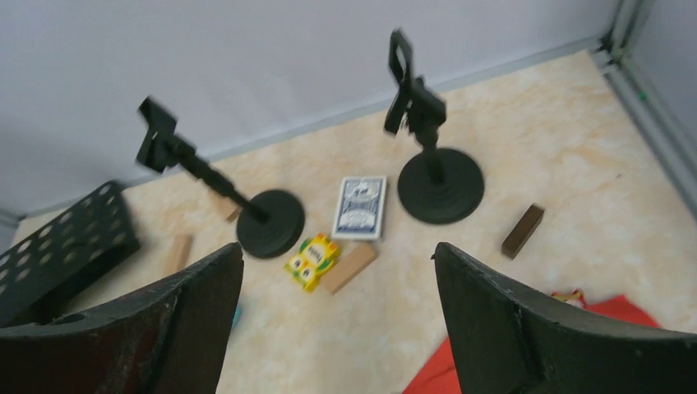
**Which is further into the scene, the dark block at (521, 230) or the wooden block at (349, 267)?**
the wooden block

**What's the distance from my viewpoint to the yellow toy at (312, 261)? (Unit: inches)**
about 18.0 inches

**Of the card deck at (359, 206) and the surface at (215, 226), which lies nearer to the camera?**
the card deck at (359, 206)

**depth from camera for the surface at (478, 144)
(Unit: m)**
about 0.477 metres

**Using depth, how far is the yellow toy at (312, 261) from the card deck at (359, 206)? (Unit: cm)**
about 9.4 centimetres

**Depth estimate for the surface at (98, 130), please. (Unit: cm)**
about 60.0 centimetres

